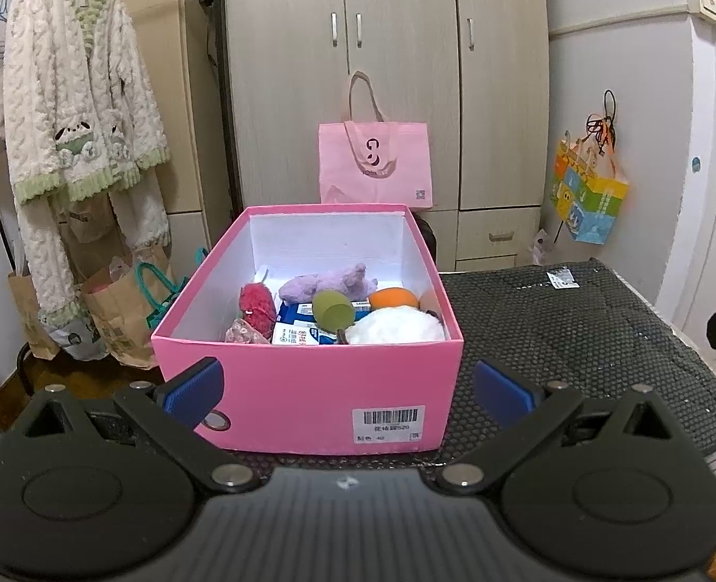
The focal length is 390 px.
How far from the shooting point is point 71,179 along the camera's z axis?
74.1 centimetres

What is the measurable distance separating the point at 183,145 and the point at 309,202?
478mm

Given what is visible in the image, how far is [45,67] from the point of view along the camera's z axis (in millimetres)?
575

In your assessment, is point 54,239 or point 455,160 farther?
point 455,160

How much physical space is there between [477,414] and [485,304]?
0.629 feet

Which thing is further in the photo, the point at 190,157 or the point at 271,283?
the point at 190,157

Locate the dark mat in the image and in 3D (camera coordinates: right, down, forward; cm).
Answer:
(575, 323), at (26.5, 4.3, 42.6)

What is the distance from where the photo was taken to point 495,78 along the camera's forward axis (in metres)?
1.076

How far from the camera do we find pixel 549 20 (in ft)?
3.383

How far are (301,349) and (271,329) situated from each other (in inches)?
7.20

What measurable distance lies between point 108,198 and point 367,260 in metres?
1.127

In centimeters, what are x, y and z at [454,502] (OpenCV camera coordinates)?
(1.6, 3.5, 5.6)

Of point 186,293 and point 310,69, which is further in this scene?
point 310,69

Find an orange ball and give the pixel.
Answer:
(392, 297)

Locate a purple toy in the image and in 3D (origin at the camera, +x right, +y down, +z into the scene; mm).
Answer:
[326,280], at (-34, -11, 428)

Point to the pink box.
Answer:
[308, 385]

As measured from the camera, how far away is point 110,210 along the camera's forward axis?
3.889ft

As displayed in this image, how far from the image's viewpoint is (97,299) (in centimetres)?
96.8

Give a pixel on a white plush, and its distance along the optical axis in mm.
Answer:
(395, 325), 267 mm

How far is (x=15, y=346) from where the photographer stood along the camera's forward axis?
1084 mm

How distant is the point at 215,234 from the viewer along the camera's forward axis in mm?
1358

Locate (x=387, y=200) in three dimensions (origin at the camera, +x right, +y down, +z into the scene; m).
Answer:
(0.082, -0.250, 1.065)
